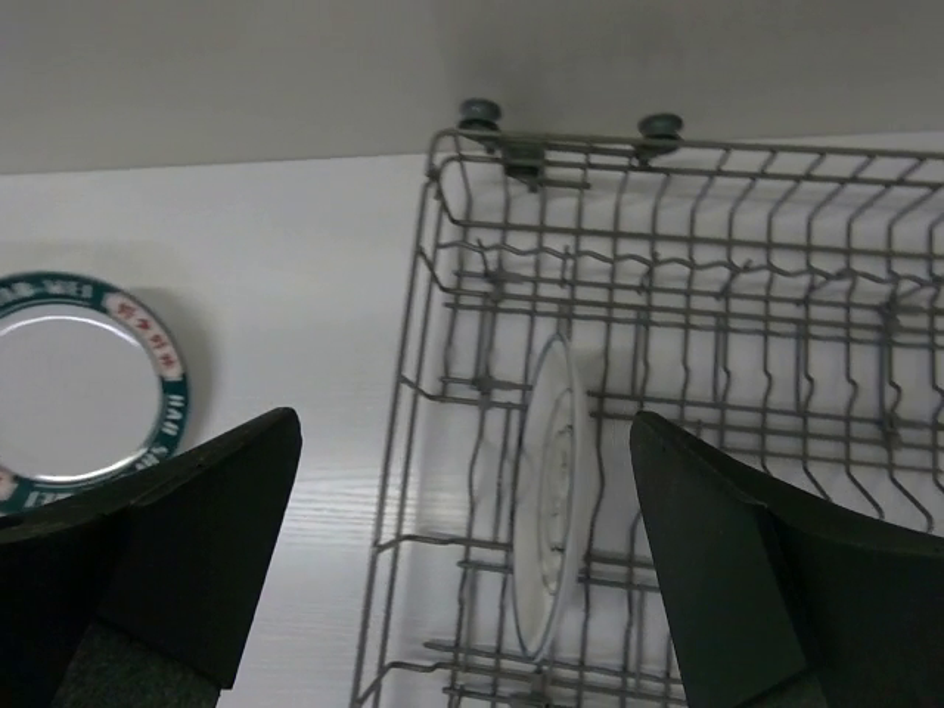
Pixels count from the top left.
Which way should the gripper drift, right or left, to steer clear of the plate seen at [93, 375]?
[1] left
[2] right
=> [2] right
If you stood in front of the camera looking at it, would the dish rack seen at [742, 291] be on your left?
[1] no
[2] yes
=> [2] yes
